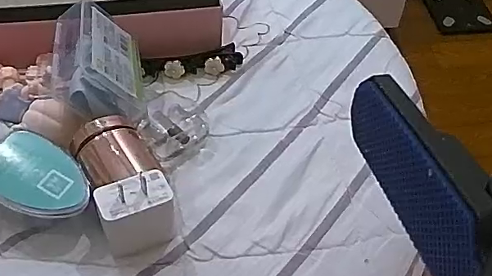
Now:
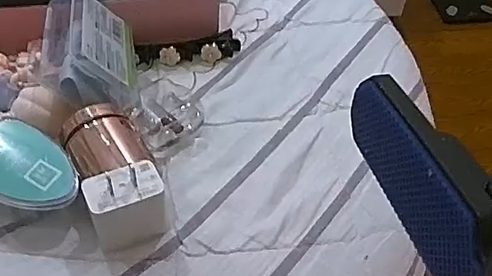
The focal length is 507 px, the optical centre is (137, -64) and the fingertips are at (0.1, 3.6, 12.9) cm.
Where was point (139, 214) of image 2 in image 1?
[148, 221]
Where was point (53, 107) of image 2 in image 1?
[64, 119]
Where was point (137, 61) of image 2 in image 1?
[143, 74]
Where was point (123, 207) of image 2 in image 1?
[133, 214]
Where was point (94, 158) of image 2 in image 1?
[105, 168]
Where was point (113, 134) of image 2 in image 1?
[122, 144]
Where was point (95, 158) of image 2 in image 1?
[106, 167]
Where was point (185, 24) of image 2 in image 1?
[189, 38]
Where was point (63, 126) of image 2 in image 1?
[74, 137]
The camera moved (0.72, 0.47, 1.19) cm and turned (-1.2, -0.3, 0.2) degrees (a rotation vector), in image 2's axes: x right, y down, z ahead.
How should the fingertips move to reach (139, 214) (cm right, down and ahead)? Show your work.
Match in image 1: (148, 221)
Lens distortion: too large to triangulate
Depth by eye ≈ 23.1 cm
Right of the camera ≈ 0.1 cm
Down from the camera ≈ 14.2 cm
From the fingertips = (right, down, depth) - fingertips = (0.1, 14.2, 23.1) - (0.1, 3.6, 12.9) = (0.0, 10.6, 10.2) cm
Between the fingers? no
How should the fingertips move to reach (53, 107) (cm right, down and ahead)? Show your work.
Match in image 1: (64, 119)
Lens distortion: noticeable, but triangulation still works here
With the camera's turn undone = (64, 119) rotated by (1.2, 0.3, -0.2) degrees = (68, 107)
Disparity in x = 68 - 53 = 15 px
Pixels from centre = 68 - 137 = -69 px
Depth = (focal length * move right - pixels from centre * move ahead) / disparity = (507 * 0.72 - (-69) * 1.19) / 15 = (365.04 - (-82.11)) / 15 = 447.15 / 15 = 29.8 cm
Right of the camera ≈ -5.2 cm
Down from the camera ≈ 10.6 cm
From the fingertips = (right, down, depth) - fingertips = (-5.2, 10.6, 29.8) - (0.1, 3.6, 12.9) = (-5.3, 7.0, 16.9) cm
Between the fingers? no
